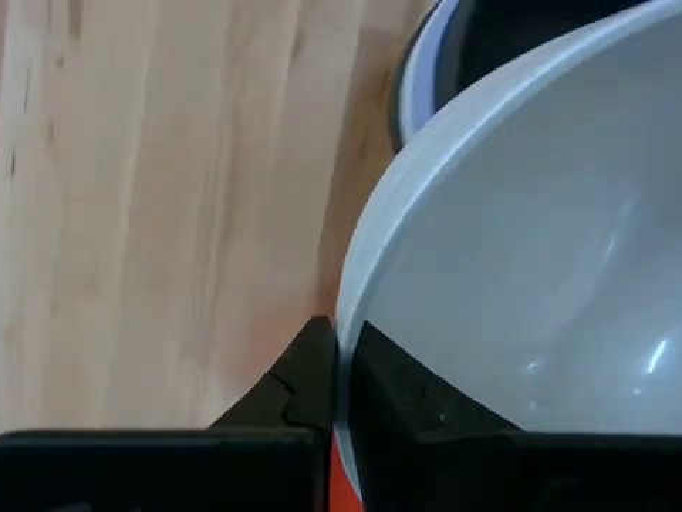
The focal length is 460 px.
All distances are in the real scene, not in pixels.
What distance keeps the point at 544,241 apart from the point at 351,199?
0.694ft

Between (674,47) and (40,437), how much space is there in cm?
13.4

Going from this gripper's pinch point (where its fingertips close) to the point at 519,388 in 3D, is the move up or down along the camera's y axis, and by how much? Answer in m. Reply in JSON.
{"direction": "down", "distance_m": 0.021}

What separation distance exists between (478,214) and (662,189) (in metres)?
0.06

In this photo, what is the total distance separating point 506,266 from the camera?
0.14 m

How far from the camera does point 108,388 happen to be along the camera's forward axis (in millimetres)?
323

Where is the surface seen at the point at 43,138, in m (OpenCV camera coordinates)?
(-0.196, -0.077, 0.286)

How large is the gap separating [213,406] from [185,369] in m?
0.04

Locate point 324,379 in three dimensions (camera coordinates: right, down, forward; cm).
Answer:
(-0.3, 2.0, 7.4)

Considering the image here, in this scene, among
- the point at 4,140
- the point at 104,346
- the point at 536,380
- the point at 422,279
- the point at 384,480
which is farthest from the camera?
the point at 104,346

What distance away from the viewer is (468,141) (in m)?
0.09

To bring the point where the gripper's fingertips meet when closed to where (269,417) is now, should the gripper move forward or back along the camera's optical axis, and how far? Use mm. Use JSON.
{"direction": "back", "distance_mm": 49}

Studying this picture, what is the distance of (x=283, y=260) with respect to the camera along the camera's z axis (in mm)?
338

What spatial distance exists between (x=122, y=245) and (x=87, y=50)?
0.13 meters

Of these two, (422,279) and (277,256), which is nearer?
(422,279)

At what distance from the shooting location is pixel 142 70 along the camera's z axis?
0.29 m

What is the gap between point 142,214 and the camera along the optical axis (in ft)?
1.01

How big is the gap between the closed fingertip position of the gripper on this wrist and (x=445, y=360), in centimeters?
4.1

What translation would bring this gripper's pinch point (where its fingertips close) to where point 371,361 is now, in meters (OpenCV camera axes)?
(0.004, -0.001, -0.029)

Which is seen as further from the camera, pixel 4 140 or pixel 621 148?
pixel 4 140

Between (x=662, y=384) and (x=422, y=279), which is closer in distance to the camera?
(x=422, y=279)

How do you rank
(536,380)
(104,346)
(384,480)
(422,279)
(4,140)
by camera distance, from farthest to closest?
1. (104,346)
2. (4,140)
3. (536,380)
4. (422,279)
5. (384,480)

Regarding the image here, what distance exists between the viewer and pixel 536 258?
5.55 inches

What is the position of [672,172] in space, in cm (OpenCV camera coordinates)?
(9.2, -2.3, 13.6)

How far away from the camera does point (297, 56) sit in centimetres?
31.6

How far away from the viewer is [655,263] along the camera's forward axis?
0.15 meters

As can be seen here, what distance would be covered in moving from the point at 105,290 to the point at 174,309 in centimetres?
4.9
